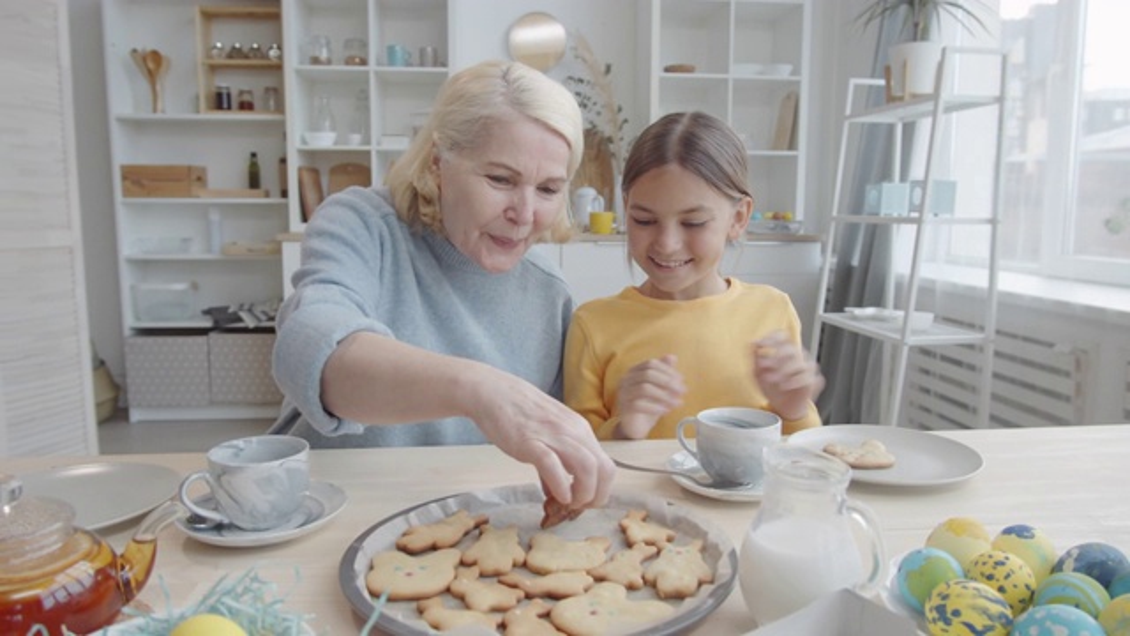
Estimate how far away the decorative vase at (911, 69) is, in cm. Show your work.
Endpoints: (915, 41), (914, 96)
Actual size ≈ 19.2 cm
Size in pixels = sqrt((915 - 914)^2 + (96 - 41)^2) = 55 px
Focal length ≈ 770 px
Depth = focal length * actual size / size in pixels = 770 * 19.2 / 55 = 268.8 cm
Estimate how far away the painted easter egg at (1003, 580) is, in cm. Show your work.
Endpoints: (972, 558), (1030, 604)
Actual size ≈ 5.6 cm
Size in pixels = sqrt((1030 - 972)^2 + (604 - 558)^2) = 74 px
Depth = focal length * actual size / size in pixels = 770 * 5.6 / 74 = 58.3 cm
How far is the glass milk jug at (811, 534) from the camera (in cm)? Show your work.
Endpoints: (779, 443), (779, 619)
Actual size ≈ 13.4 cm
Size in pixels = 619 - 443 = 176 px
Depth = focal length * actual size / size in pixels = 770 * 13.4 / 176 = 58.6 cm
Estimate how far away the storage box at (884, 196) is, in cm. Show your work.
Endpoints: (864, 198), (910, 198)
Actual size ≈ 16.8 cm
Size in pixels = 910 - 864 = 46 px
Depth = focal length * actual size / size in pixels = 770 * 16.8 / 46 = 281.2 cm
